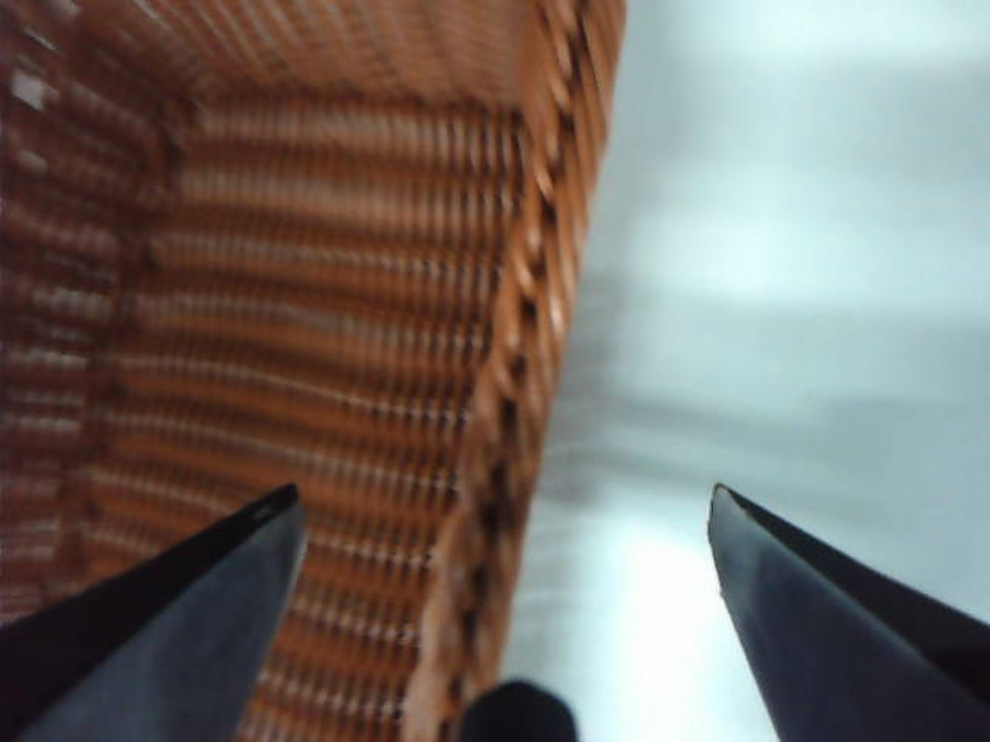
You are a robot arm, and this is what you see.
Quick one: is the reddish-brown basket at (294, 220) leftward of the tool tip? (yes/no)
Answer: Yes
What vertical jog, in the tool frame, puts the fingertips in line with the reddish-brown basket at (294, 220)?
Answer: Up: 3.5 cm
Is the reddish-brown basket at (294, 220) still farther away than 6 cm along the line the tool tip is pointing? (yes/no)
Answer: Yes
